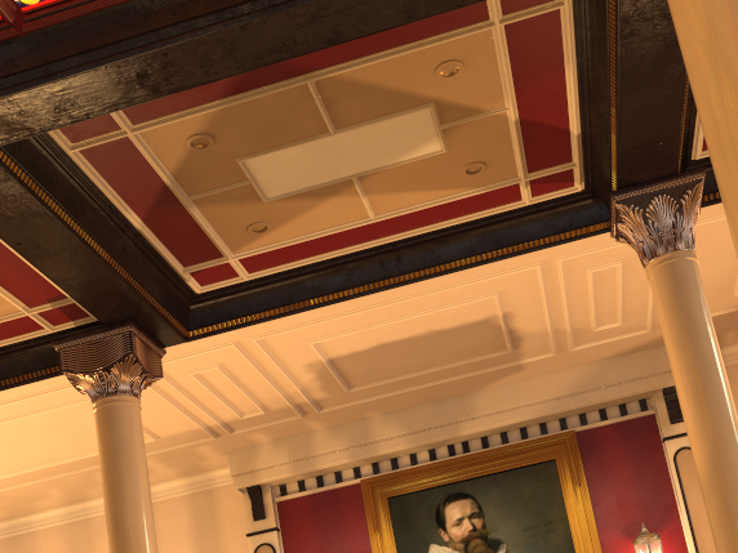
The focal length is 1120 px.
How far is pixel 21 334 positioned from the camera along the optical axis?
30.1 ft

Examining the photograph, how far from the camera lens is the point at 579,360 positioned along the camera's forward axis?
12382 mm

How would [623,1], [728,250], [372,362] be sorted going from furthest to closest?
[372,362] > [728,250] > [623,1]

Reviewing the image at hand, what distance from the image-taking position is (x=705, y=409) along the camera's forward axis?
7533 mm

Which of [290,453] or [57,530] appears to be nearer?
[290,453]

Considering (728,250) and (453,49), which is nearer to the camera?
(453,49)

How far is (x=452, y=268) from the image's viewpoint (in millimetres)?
8875

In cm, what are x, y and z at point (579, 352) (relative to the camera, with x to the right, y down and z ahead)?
(229, 82, 1217)

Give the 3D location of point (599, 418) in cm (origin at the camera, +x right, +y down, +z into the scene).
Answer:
(265, 160, 1270)

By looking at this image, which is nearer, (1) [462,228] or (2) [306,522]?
(1) [462,228]

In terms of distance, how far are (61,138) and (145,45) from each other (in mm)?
1252

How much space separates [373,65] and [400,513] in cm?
697

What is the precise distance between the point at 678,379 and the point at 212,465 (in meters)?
7.15

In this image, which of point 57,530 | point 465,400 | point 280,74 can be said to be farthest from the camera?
point 57,530

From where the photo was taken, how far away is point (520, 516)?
12376 mm

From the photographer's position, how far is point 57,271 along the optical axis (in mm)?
7767

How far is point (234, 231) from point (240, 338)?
214 cm

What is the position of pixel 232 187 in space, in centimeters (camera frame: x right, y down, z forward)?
(-92, -57, 779)

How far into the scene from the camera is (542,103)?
760 centimetres

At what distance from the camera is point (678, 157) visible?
25.9ft

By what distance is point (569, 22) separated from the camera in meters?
6.86

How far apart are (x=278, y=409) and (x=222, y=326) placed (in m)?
3.17

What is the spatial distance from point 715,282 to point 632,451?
2328 millimetres
